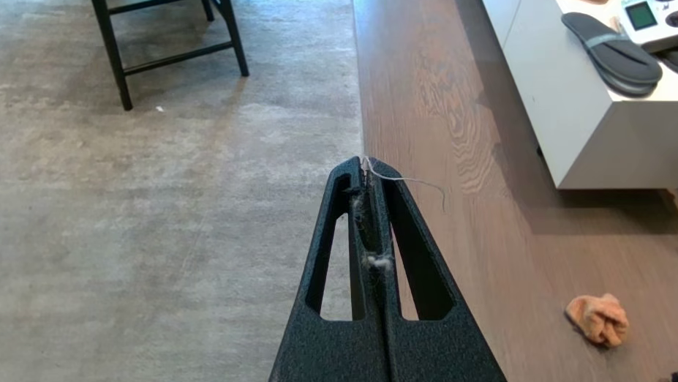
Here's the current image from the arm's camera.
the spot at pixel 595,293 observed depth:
1.2 m
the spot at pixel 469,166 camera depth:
1.4 m
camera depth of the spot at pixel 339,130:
1.5 m
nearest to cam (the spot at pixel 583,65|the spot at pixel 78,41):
The spot at pixel 583,65
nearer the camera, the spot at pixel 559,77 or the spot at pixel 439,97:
The spot at pixel 559,77
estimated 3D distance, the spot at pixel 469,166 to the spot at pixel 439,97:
0.3 m
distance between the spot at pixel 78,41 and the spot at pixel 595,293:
1.8 m
